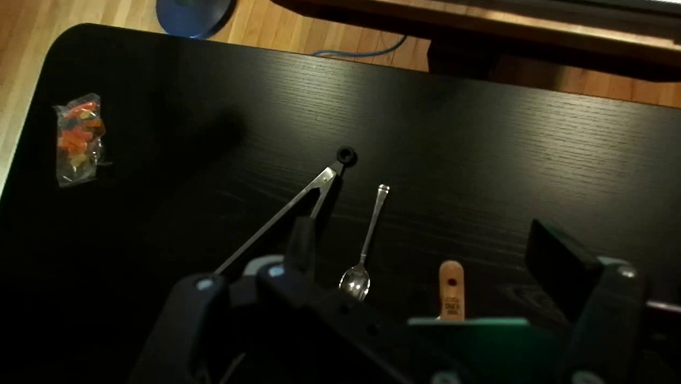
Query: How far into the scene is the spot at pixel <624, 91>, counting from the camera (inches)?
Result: about 47.8 in
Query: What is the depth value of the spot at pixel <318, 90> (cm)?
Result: about 55.3 cm
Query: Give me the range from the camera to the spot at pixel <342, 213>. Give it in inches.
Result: about 20.4 in
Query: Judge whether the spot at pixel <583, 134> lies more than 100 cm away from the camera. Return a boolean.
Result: false
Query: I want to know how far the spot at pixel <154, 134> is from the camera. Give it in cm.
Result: about 62.2 cm
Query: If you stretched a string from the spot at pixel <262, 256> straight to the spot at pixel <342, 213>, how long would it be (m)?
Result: about 0.127 m
